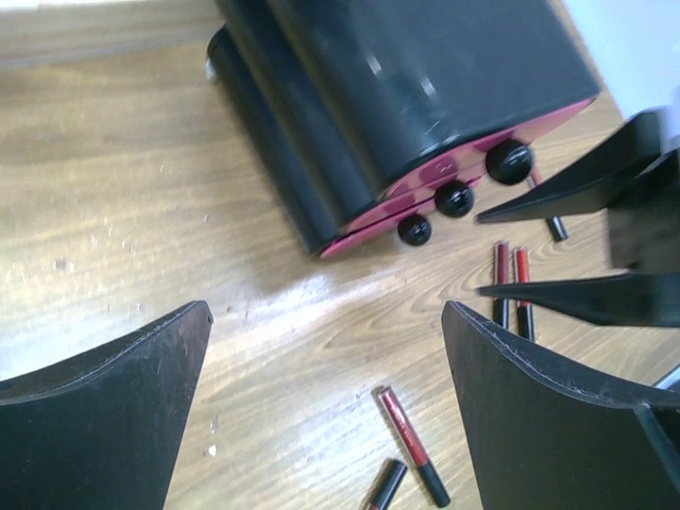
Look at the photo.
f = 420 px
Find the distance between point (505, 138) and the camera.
Approximately 253 mm.
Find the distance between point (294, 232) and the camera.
Approximately 361 mm.
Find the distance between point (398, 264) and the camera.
Approximately 394 mm.
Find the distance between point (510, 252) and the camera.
Approximately 454 mm.
